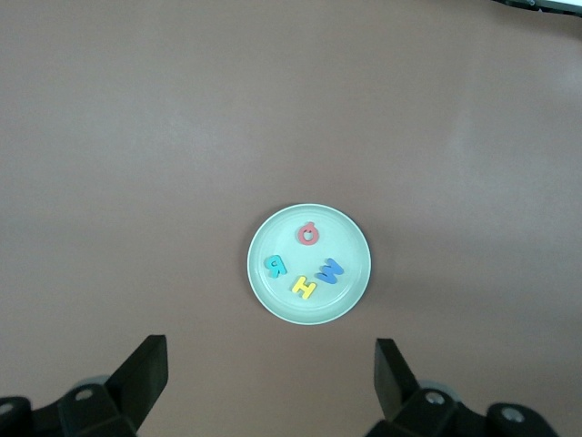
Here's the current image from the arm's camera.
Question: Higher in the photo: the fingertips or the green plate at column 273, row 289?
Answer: the green plate at column 273, row 289

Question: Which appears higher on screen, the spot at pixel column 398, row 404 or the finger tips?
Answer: the finger tips

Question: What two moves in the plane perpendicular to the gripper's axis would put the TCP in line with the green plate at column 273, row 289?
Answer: 2.5 centimetres left, then 8.7 centimetres down

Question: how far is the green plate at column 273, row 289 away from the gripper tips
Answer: 42.9 centimetres

